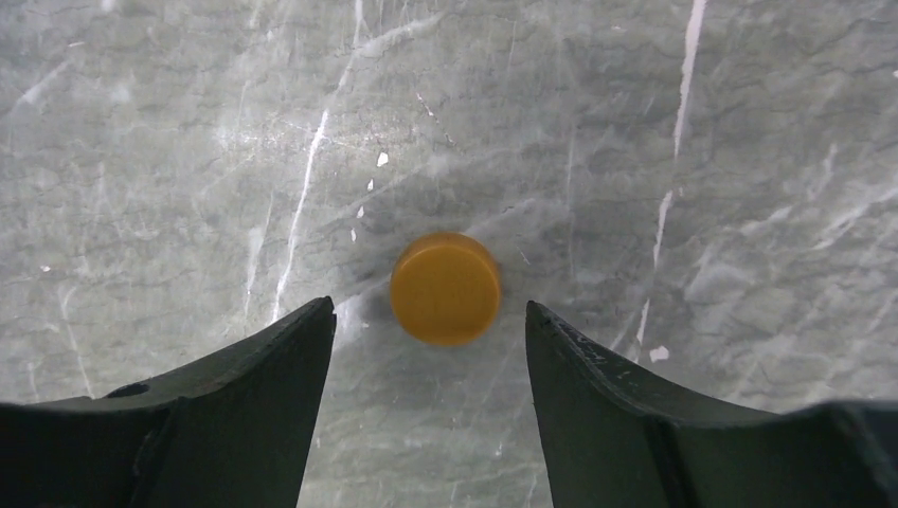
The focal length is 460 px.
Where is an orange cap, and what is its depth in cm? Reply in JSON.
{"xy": [444, 283], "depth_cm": 16.0}
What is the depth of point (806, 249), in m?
0.165
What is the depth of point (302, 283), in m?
0.173
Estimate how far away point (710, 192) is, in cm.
16.0
